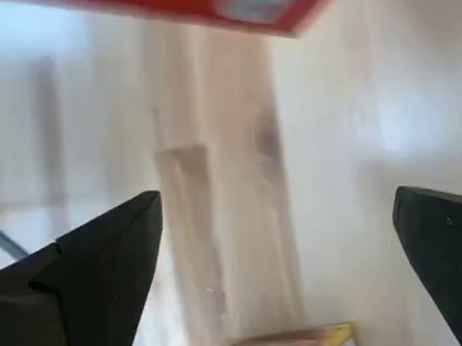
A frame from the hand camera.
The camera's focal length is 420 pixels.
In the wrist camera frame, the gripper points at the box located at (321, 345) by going down.
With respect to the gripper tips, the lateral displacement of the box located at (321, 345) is 0.02 m right.
